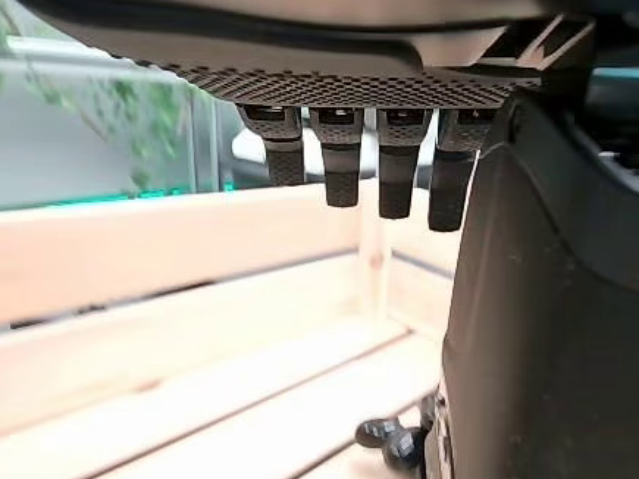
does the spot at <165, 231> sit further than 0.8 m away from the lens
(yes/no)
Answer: No.
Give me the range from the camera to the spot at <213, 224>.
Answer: 0.344 m.
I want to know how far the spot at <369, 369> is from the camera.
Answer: 0.336 m.
